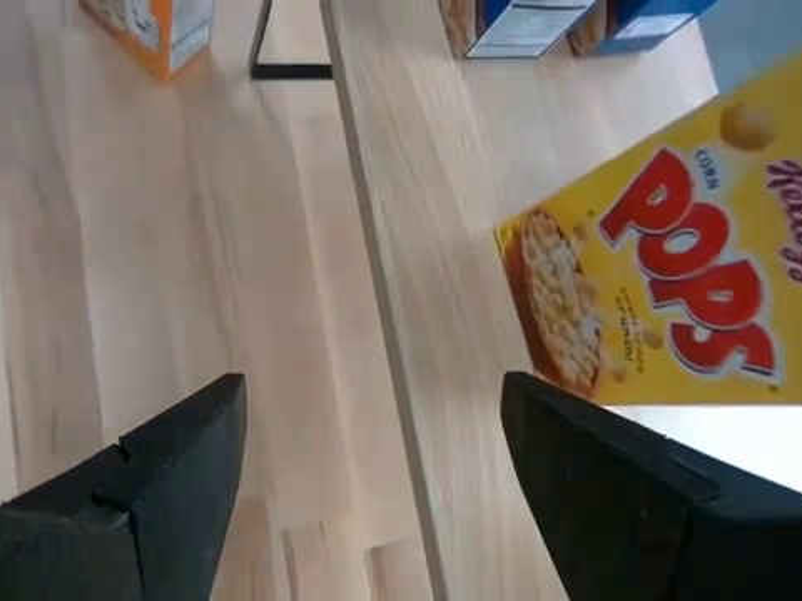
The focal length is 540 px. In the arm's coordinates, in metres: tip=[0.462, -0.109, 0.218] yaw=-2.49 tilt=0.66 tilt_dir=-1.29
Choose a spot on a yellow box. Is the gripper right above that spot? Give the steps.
Yellow box: pixel (687, 284)
Where the gripper would land: (246, 422)
Error right in the picture ≈ 0.086 m
Error up in the picture ≈ 0.030 m
Picture right, in the arm's axes = (cos(yaw), sin(yaw)) = (cos(-2.49), sin(-2.49)) = (-0.795, -0.606)
Picture up, in the arm's axes = (-sin(yaw), cos(yaw)) = (0.606, -0.795)
Move = error right × picture right + error up × picture up = 0.086 × (-0.795, -0.606) + 0.030 × (0.606, -0.795) = (-0.050, -0.076) m
New position = tip + move = (0.462, -0.109) + (-0.050, -0.076) = (0.412, -0.185) m
Length of the move = √((-0.050)² + (-0.076)²) = 0.091 m
Lined up (within 0.02 m)? 0.091 ≥ 0.02, so no
